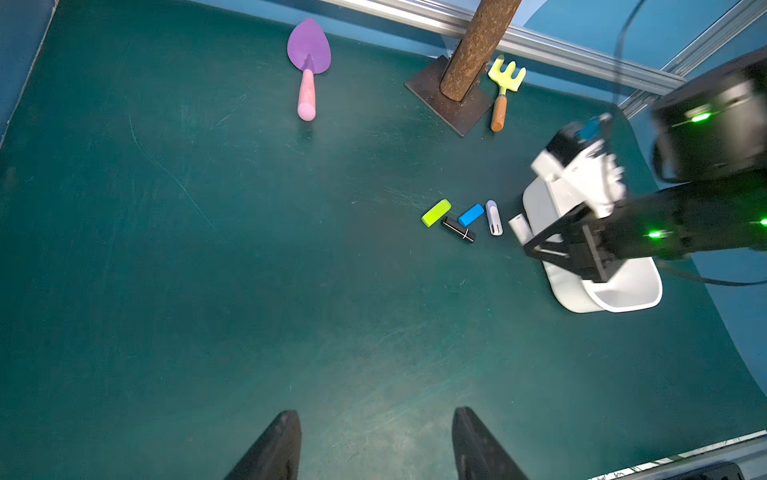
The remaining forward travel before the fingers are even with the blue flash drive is 33.3 cm.
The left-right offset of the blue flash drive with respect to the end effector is 14.8 cm right.
